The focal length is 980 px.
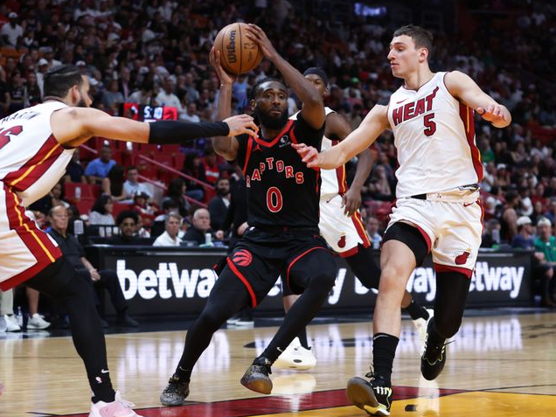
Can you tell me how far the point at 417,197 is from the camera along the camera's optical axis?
19.1 feet

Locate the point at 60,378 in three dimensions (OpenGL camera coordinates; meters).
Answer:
(-1.56, -1.22, -6.99)

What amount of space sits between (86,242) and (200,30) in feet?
37.4

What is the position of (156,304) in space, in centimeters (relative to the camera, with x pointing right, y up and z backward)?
(-159, -126, -1280)

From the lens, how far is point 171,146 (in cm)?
1871

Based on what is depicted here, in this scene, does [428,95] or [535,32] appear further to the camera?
[535,32]

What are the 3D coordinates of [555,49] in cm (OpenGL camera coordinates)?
(951, 545, -3373)

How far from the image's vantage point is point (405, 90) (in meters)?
6.02

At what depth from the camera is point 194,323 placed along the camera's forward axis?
19.0ft

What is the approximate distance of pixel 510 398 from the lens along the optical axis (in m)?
6.00

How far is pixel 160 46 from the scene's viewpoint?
2122 centimetres

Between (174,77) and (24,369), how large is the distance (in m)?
13.2

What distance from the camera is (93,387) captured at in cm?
477

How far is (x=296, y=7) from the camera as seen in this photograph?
96.4 ft

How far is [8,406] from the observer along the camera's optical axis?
563cm

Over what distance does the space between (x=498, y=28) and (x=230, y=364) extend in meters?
28.6

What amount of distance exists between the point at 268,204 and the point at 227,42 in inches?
42.0

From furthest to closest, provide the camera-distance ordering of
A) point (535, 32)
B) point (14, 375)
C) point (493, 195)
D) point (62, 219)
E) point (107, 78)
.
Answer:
point (535, 32) → point (493, 195) → point (107, 78) → point (62, 219) → point (14, 375)

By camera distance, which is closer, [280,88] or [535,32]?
[280,88]

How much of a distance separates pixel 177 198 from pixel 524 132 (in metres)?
15.0

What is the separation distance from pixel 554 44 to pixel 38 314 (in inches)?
1036

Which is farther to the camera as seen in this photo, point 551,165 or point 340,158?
point 551,165

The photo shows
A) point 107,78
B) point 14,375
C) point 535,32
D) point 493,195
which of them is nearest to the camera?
point 14,375
